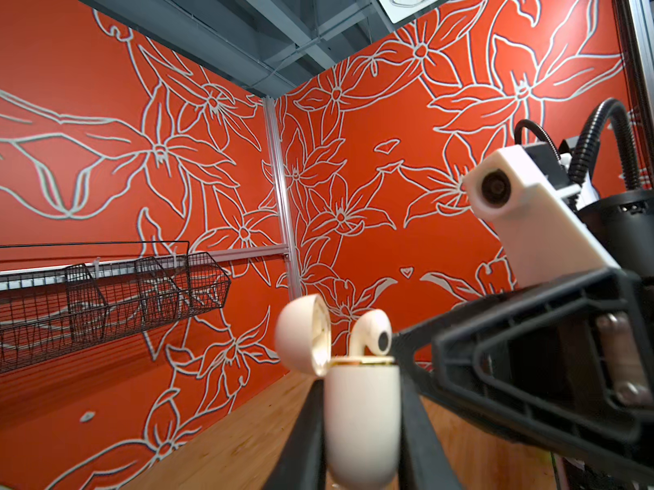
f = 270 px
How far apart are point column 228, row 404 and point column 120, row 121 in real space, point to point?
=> roughly 28.2 inches
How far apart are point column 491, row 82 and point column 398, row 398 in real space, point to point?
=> roughly 33.0 inches
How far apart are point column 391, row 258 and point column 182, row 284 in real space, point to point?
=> roughly 22.6 inches
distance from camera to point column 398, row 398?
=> roughly 2.9 inches
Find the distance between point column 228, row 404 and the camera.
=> roughly 31.9 inches
